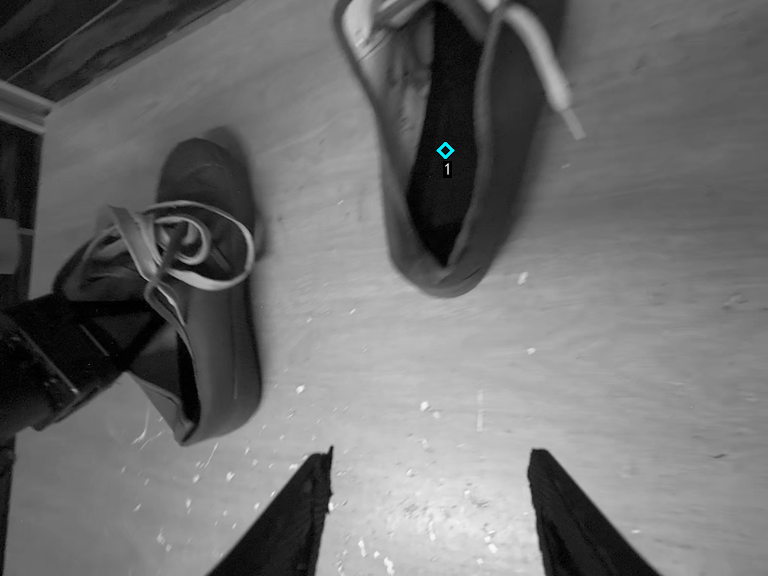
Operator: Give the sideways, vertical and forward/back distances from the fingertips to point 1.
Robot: Right by 0.7in; up by 2.6in; forward by 6.8in.
